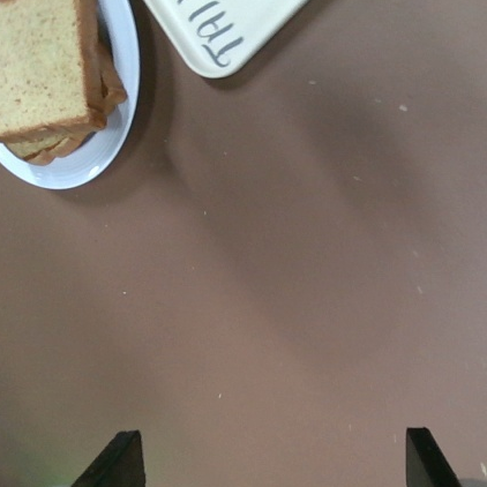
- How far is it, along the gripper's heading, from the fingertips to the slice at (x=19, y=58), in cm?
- 21.2 cm forward.
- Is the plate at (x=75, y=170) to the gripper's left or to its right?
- Left, as far as I can tell.
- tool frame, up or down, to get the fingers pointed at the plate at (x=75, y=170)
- You'd move up.
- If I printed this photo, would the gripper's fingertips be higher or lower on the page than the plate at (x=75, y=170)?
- In the photo, the gripper's fingertips appear lower than the plate at (x=75, y=170).
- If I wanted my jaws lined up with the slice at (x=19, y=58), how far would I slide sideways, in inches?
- 8.4 in left, more or less.
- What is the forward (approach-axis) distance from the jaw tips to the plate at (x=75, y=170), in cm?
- Close to 26.1 cm.
